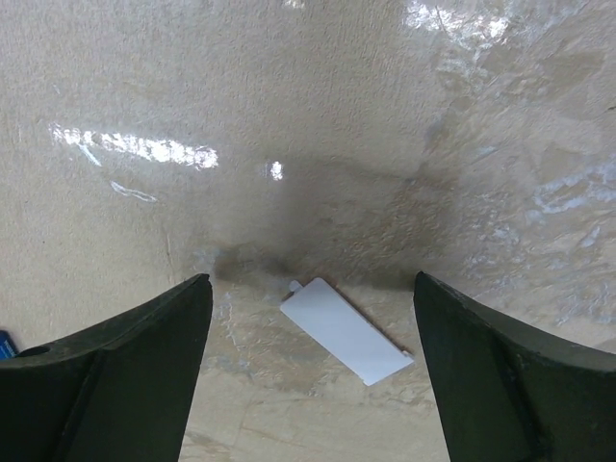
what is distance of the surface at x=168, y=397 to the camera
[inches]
I'd say 4.2 inches.
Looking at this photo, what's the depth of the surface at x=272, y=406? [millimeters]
Depth: 195 millimeters.
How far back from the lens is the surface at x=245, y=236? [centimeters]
I'd say 14.7 centimeters.
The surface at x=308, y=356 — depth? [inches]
6.9 inches from the camera.
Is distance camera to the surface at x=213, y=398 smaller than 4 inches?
nope
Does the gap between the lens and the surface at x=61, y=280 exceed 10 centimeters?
yep
